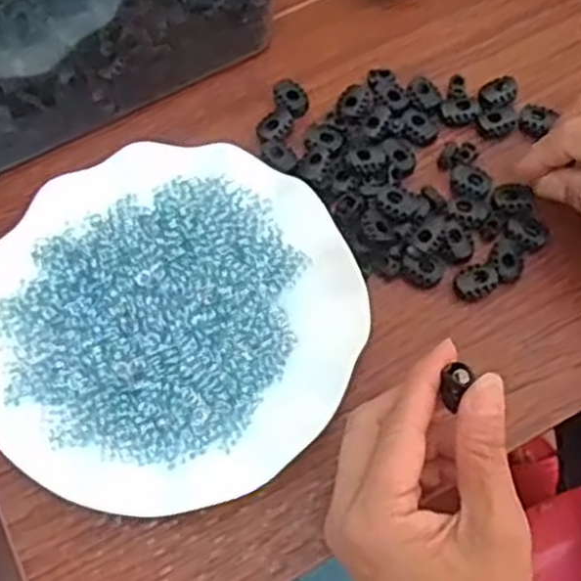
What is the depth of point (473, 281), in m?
0.40
